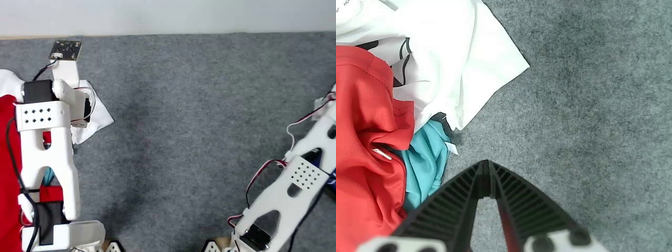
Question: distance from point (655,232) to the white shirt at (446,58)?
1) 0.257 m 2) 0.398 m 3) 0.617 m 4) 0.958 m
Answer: 1

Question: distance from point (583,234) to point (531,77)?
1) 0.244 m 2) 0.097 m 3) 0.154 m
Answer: 3

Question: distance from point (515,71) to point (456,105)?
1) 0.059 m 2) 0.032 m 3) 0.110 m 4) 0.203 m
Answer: 1

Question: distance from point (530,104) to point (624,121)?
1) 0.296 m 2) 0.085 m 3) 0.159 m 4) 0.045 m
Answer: 2

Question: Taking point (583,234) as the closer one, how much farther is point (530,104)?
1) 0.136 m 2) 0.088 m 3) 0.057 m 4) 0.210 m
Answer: 1

